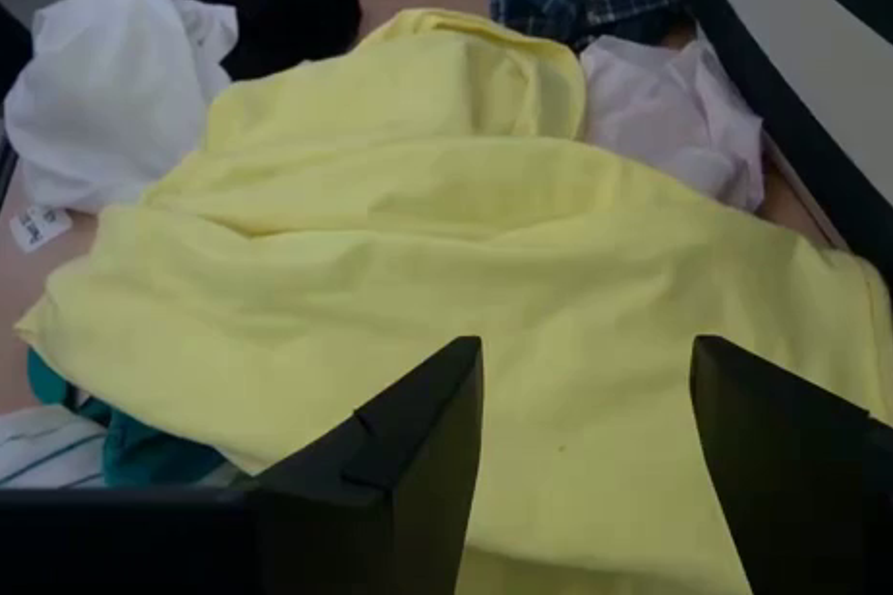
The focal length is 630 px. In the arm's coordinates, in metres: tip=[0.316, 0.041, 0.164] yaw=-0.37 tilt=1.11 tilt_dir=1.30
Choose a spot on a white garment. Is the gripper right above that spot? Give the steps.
White garment: pixel (669, 116)
Where the gripper would land: (632, 566)
Error right in the picture: about 0.045 m
Error up in the picture: about 0.231 m
Picture right, in the arm's axes = (cos(yaw), sin(yaw)) = (cos(-0.37), sin(-0.37)) = (0.932, -0.362)
Picture up, in the arm's axes = (-sin(yaw), cos(yaw)) = (0.362, 0.932)
Move = error right * picture right + error up * picture up = 0.045 * (0.932, -0.362) + 0.231 * (0.362, 0.932) = (0.126, 0.199) m
New position = tip + move = (0.316, 0.041) + (0.126, 0.199) = (0.442, 0.240) m
Distance to move = sqrt(0.126^2 + 0.199^2) = 0.236 m
Lined up (within 0.02 m)? 0.236 >= 0.02, so no
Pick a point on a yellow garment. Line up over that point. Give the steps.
Yellow garment: pixel (370, 228)
Where the gripper would land: (632, 566)
Error right in the picture: about -0.093 m
Error up in the picture: about 0.125 m
Picture right, in the arm's axes = (cos(yaw), sin(yaw)) = (cos(-0.37), sin(-0.37)) = (0.932, -0.362)
Picture up, in the arm's axes = (-sin(yaw), cos(yaw)) = (0.362, 0.932)
Move = error right * picture right + error up * picture up = -0.093 * (0.932, -0.362) + 0.125 * (0.362, 0.932) = (-0.041, 0.150) m
New position = tip + move = (0.316, 0.041) + (-0.041, 0.150) = (0.275, 0.191) m
Distance to move = sqrt((-0.041)^2 + 0.150^2) = 0.156 m
Already lined up (within 0.02 m)? 0.156 >= 0.02, so no
